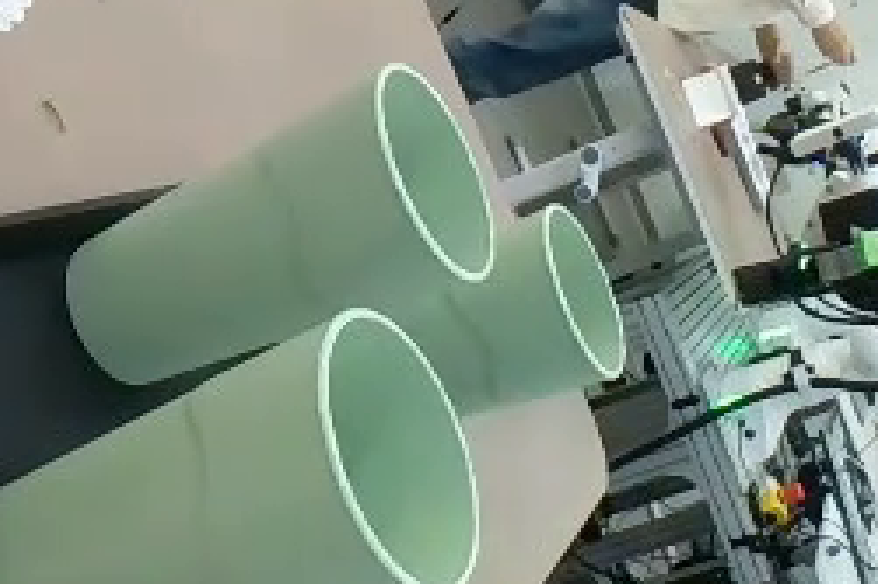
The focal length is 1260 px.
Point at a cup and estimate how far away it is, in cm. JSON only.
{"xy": [355, 208], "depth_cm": 41.8}
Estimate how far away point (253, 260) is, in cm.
43.8
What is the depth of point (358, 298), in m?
0.441
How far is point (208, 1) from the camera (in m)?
0.623
